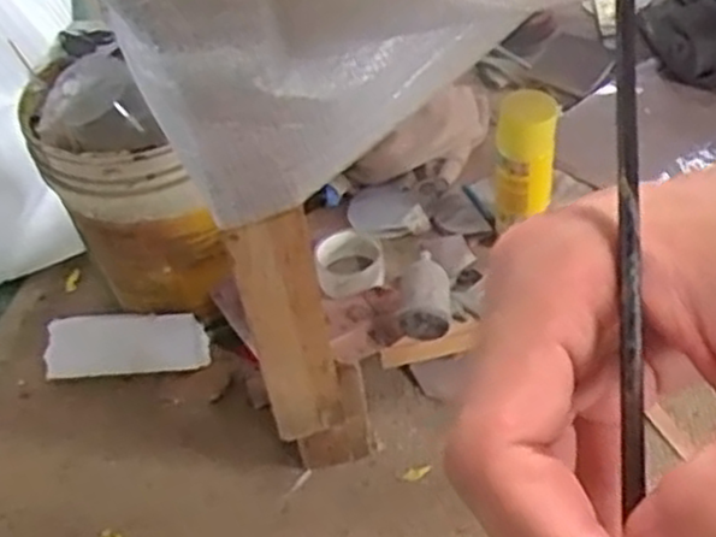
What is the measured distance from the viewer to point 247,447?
3.987ft

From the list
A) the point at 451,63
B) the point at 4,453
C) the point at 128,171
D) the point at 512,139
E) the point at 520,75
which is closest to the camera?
the point at 451,63

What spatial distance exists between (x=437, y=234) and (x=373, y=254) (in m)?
0.090

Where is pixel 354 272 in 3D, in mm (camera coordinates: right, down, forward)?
(-4, 5, 1116)

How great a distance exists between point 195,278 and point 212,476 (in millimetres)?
272

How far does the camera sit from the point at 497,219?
1.098 metres

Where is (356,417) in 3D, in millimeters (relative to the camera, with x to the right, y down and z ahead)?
(-1, 184, 1112)

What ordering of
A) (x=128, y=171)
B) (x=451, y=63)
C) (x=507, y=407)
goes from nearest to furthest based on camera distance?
(x=507, y=407)
(x=451, y=63)
(x=128, y=171)

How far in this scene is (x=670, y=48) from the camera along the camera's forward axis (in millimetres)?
1319

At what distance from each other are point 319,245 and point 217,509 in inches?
14.28

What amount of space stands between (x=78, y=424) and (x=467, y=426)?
3.836ft

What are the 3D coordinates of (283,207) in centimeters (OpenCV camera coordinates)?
(-6.9, -5.6, 83.8)

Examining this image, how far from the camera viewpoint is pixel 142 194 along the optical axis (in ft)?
3.729

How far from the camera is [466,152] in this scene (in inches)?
49.20

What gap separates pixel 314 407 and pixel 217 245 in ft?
0.978

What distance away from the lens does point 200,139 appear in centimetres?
76.8

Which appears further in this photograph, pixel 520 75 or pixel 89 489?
pixel 520 75

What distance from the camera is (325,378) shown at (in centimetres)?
102.3

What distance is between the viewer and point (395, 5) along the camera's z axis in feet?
2.318

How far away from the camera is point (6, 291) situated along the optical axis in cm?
150.3

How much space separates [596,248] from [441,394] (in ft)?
3.589

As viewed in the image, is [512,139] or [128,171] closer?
[512,139]

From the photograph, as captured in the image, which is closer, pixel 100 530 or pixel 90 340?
pixel 100 530
